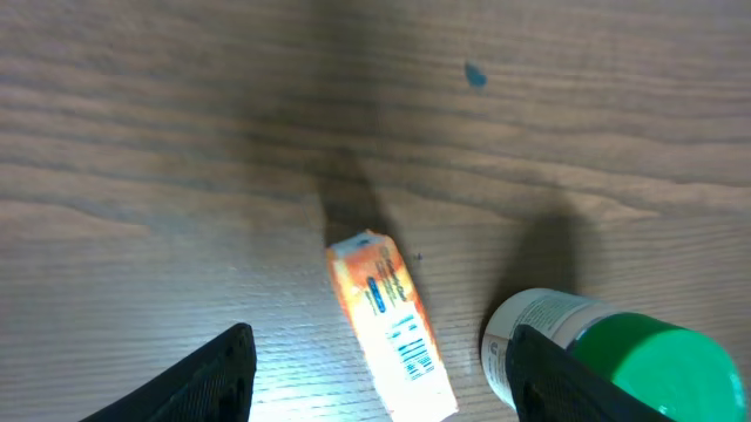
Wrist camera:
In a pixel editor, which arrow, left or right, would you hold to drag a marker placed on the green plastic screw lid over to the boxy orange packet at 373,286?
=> Left.
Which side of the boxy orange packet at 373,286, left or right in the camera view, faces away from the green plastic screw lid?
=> Left.
